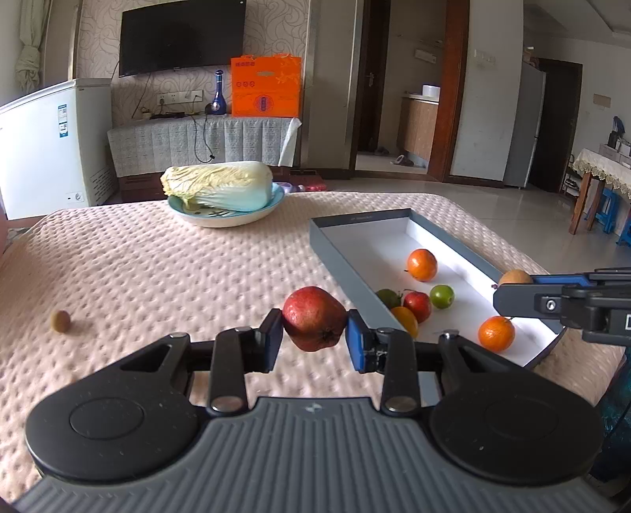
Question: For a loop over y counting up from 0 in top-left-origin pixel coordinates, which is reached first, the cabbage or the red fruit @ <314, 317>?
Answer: The cabbage

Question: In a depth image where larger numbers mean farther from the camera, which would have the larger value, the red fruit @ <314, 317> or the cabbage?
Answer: The cabbage

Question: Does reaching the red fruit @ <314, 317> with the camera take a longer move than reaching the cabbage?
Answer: No

